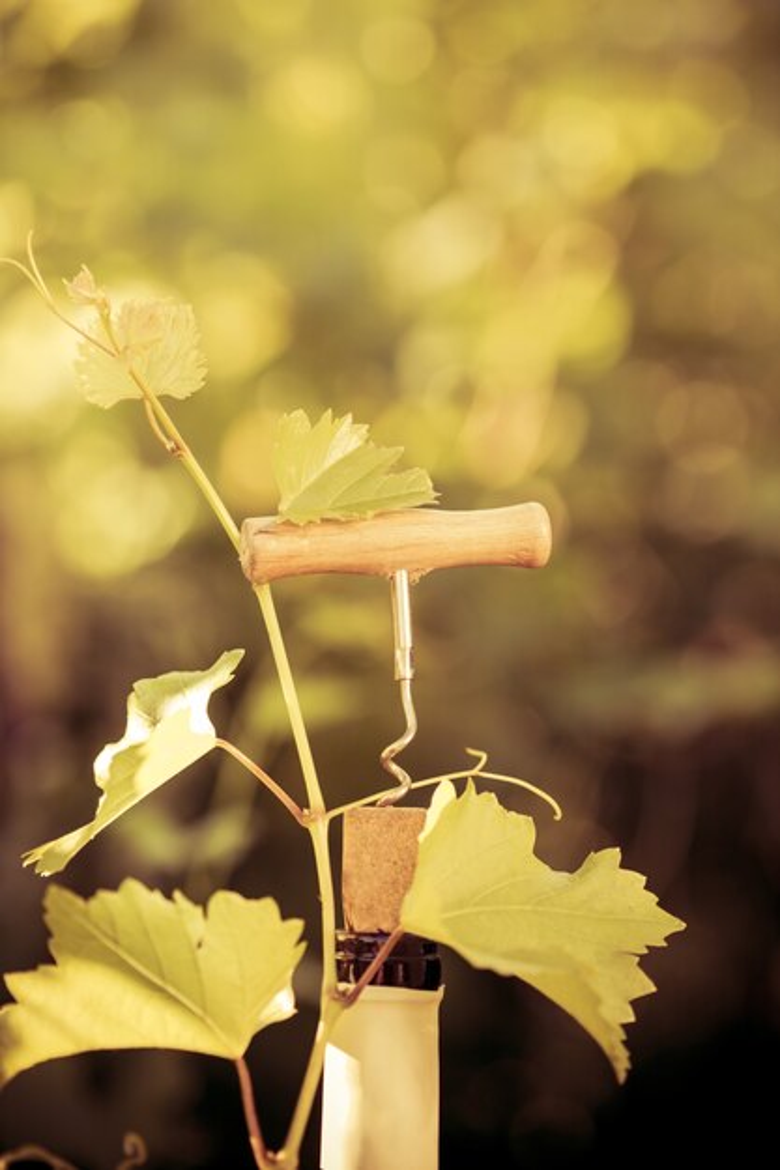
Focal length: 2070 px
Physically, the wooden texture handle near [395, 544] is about 8.9 cm in length.
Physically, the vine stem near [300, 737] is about 27.2 cm in length.
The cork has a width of 2.0 cm.
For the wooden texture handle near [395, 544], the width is 1.6 cm.
